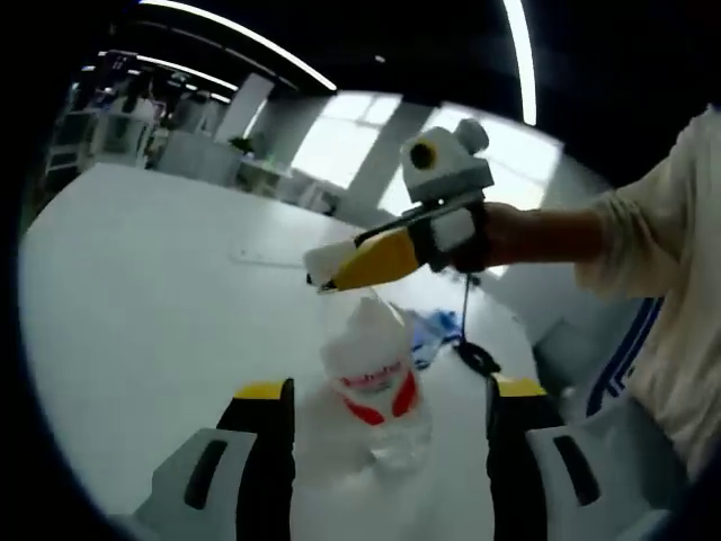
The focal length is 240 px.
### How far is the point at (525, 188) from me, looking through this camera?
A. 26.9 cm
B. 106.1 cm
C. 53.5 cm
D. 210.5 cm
D

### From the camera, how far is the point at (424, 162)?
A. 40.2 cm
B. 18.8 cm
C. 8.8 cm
B

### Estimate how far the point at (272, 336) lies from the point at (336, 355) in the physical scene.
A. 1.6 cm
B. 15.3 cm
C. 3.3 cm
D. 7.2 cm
B

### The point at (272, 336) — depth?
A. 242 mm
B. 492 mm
A

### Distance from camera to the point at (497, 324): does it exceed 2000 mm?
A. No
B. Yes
A

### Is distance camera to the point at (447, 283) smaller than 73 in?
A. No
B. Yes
B

